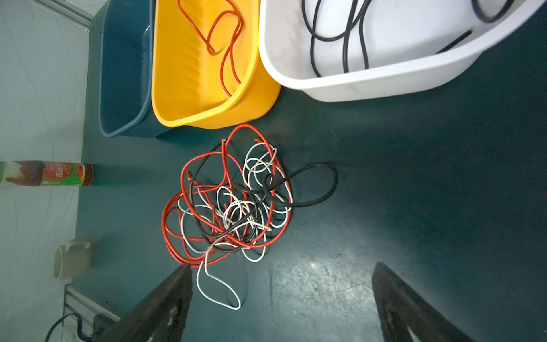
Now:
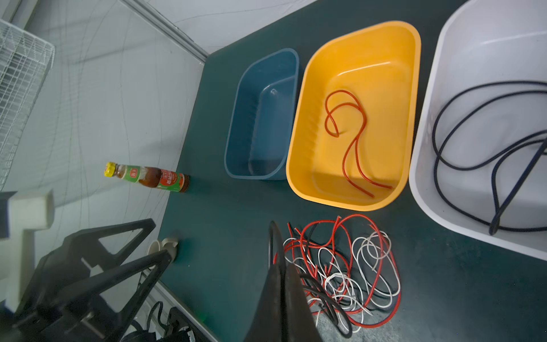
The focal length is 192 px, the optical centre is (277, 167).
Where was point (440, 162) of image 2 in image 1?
[316, 39]
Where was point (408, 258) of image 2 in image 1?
[298, 162]
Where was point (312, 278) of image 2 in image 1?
[213, 223]
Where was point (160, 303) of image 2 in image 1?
[83, 317]
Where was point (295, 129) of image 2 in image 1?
[157, 50]
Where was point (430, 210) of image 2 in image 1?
[280, 74]
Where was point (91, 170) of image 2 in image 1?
out of view
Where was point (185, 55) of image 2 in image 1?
[56, 18]
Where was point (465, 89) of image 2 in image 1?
out of view
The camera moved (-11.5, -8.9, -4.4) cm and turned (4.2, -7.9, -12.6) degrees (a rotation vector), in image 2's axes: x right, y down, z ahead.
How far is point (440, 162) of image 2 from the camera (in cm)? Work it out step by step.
Same point in image 1: (316, 39)
Lens distortion: small, but non-square pixels can throw off triangulation
Depth ≈ 24.3 cm
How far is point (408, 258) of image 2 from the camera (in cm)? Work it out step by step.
Same point in image 1: (298, 162)
Lens distortion: small, but non-square pixels can throw off triangulation
Depth ≈ 24.0 cm
